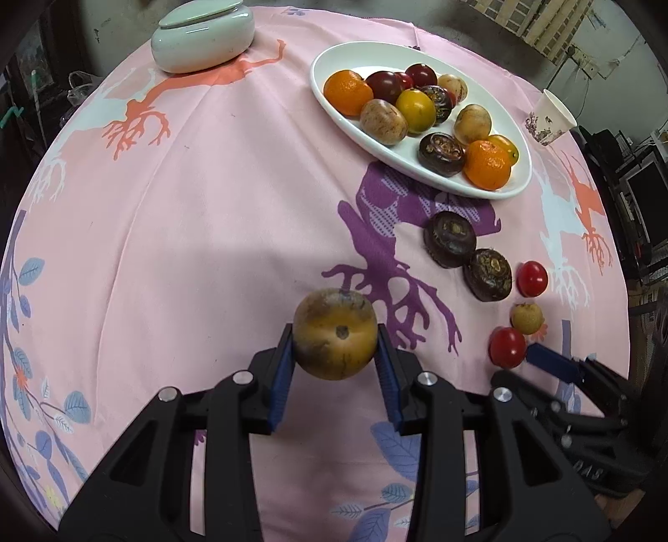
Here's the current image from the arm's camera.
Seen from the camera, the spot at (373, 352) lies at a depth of 10.4 centimetres.
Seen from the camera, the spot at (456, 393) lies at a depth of 6.7 centimetres.
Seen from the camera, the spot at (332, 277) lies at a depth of 16.4 centimetres.
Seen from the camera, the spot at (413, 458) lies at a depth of 13.2 centimetres.
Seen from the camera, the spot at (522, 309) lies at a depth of 16.7 centimetres.
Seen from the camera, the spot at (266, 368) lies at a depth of 8.5 centimetres.
